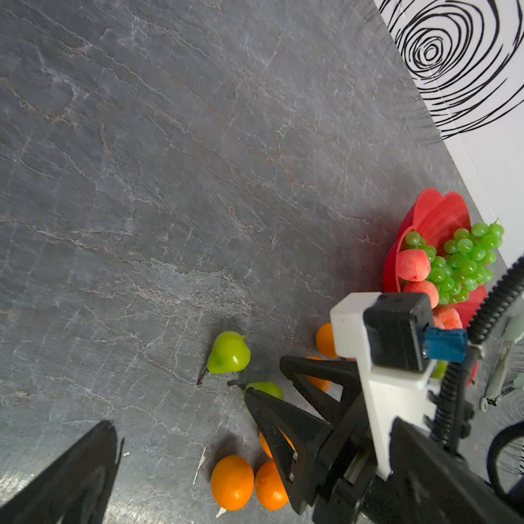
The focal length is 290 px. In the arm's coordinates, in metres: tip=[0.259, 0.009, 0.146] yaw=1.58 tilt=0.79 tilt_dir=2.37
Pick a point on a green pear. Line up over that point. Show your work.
Green pear: at (229, 359)
Where the gripper would land: (141, 352)
Offset right in the image ≈ 0.058 m
Offset up in the image ≈ -0.008 m
Image right, in the arm's axes = (cos(yaw), sin(yaw)) = (cos(1.58), sin(1.58)) = (-0.009, 1.000)
Image up, in the arm's axes = (-sin(yaw), cos(yaw)) = (-1.000, -0.009)
Move = offset right × image right + offset up × image up = 0.058 × (-0.009, 1.000) + (-0.008) × (-1.000, -0.009) = (0.007, 0.058) m
New position = tip + move = (0.259, 0.009) + (0.007, 0.058) = (0.266, 0.067) m
Length of the move = √(0.007² + 0.058²) = 0.058 m
Lined up before the move (within 0.02 m)? 0.058 ≥ 0.02, so no
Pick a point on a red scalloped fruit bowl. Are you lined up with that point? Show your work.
Red scalloped fruit bowl: at (439, 213)
Where the gripper would land: (141, 352)
Offset right in the image ≈ 0.396 m
Offset up in the image ≈ 0.136 m
Image right, in the arm's axes = (cos(yaw), sin(yaw)) = (cos(1.58), sin(1.58)) = (-0.009, 1.000)
Image up, in the arm's axes = (-sin(yaw), cos(yaw)) = (-1.000, -0.009)
Move = offset right × image right + offset up × image up = 0.396 × (-0.009, 1.000) + 0.136 × (-1.000, -0.009) = (-0.140, 0.395) m
New position = tip + move = (0.259, 0.009) + (-0.140, 0.395) = (0.119, 0.404) m
Length of the move = √((-0.140)² + 0.395²) = 0.419 m
Lined up (within 0.02 m)? 0.419 ≥ 0.02, so no
